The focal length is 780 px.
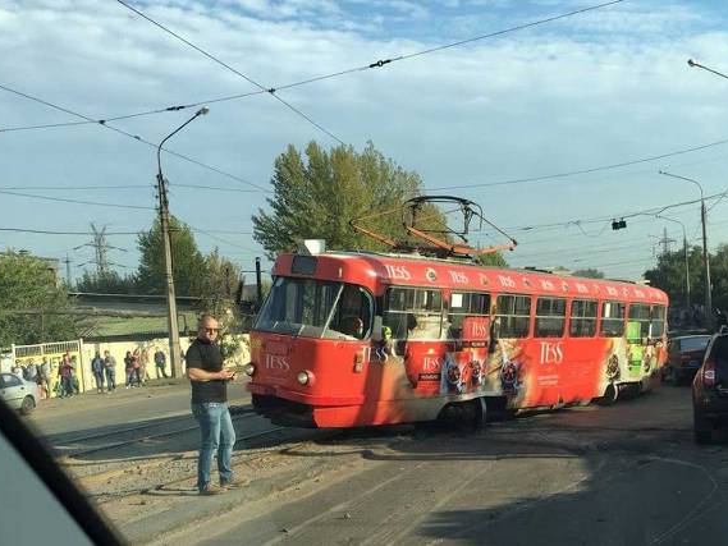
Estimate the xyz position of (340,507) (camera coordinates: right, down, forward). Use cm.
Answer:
(-21, 216, 720)

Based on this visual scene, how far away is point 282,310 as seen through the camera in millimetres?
10915

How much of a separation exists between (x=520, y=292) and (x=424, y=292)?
9.00ft

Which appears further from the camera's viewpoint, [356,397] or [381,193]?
[381,193]

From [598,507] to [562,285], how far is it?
27.9ft

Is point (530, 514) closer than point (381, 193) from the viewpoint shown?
Yes

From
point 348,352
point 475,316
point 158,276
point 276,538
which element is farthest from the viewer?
point 158,276

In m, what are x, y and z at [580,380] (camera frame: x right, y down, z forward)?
(4.29, 2.13, 15.56)

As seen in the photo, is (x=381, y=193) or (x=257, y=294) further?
(x=381, y=193)

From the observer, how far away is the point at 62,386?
96.3 ft

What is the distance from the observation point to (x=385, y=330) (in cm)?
1079

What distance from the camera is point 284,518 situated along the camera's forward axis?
22.5 feet

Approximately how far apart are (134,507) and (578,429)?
7354 millimetres

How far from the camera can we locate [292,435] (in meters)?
11.9

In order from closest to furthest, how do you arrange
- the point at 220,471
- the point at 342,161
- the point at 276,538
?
1. the point at 276,538
2. the point at 220,471
3. the point at 342,161

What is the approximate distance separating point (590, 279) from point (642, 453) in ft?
25.1

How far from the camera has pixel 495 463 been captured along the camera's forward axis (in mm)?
9108

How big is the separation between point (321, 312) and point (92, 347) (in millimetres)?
25348

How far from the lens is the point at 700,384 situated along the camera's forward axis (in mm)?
9857

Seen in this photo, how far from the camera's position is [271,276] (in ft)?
37.0

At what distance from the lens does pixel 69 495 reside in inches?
129

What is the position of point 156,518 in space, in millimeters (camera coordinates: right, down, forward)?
(-1763, 2090, 6625)

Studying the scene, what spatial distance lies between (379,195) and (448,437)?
32.8 m
